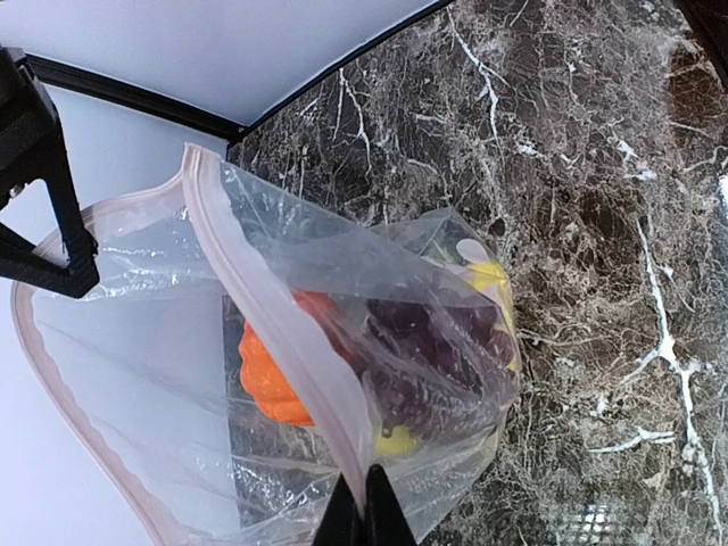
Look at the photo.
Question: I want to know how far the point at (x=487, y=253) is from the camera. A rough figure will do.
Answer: 13 inches.

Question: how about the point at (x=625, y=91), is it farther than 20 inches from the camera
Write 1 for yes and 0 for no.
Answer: 0

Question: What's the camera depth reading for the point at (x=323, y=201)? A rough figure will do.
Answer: 19 inches.

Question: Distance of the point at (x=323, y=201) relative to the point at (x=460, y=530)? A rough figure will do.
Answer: 16 inches.

